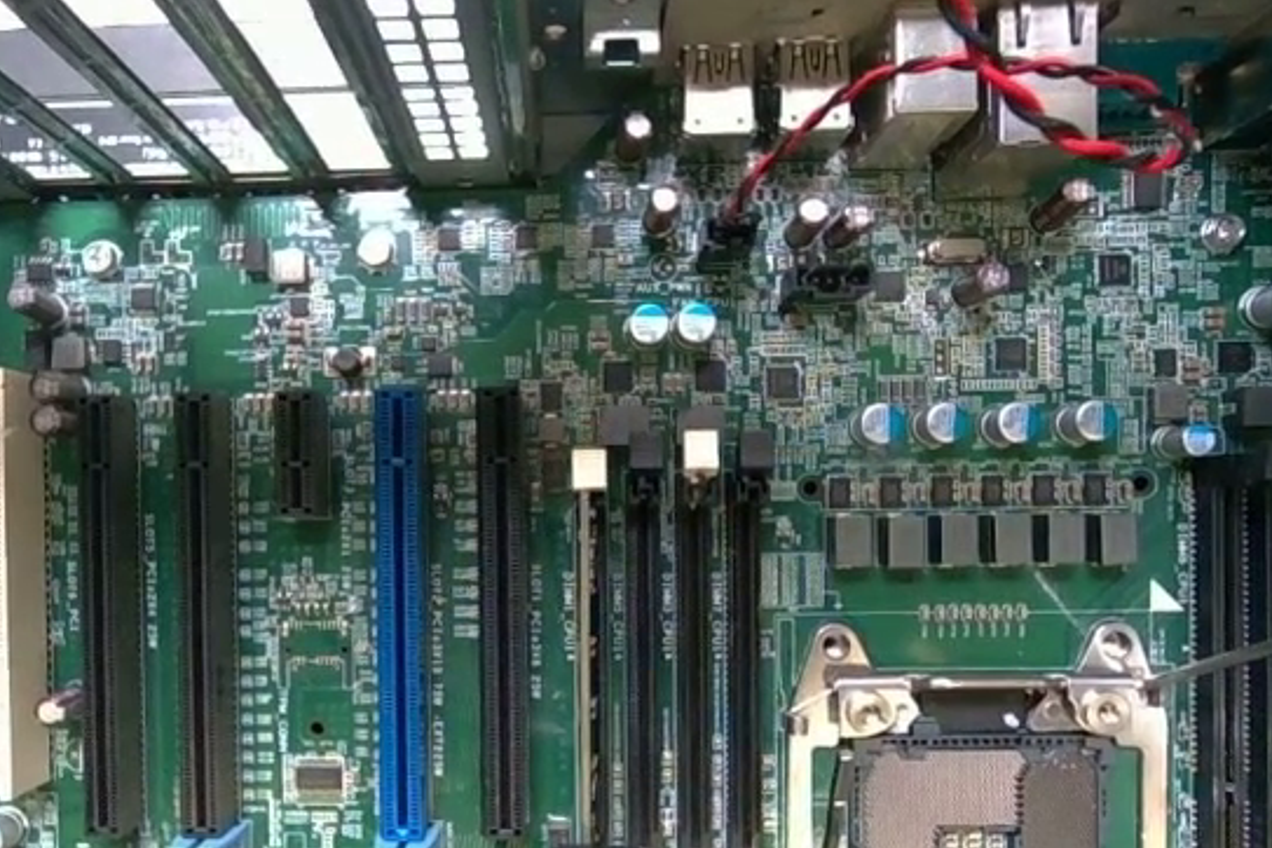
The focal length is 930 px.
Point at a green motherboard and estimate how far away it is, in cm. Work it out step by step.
Pixel: (713, 554)
Edges: (50, 622), (1191, 612)
Size in the image = sqrt((1191 - 50)**2 + (622 - 612)**2) = 1141 px
Physical size ~ 23.8 cm
Distance from the camera = focal length * physical size / size in the image = 930 * 23.8 / 1141 = 19.4 cm
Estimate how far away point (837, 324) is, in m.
0.189
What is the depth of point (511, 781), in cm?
18.5
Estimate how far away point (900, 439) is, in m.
0.188
